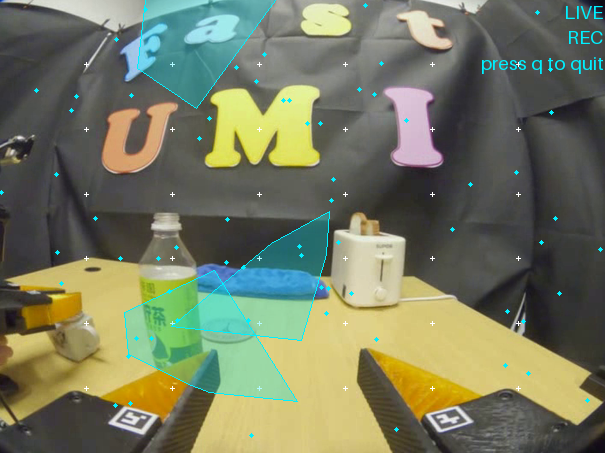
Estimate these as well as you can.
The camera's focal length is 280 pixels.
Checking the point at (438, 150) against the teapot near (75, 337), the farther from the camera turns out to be the point at (438, 150).
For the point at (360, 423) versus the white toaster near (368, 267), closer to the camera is the point at (360, 423).
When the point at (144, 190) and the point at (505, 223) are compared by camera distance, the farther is the point at (144, 190).
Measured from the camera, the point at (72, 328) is 21.6 cm away.
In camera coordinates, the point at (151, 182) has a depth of 85.4 cm.
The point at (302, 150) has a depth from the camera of 79.6 cm.
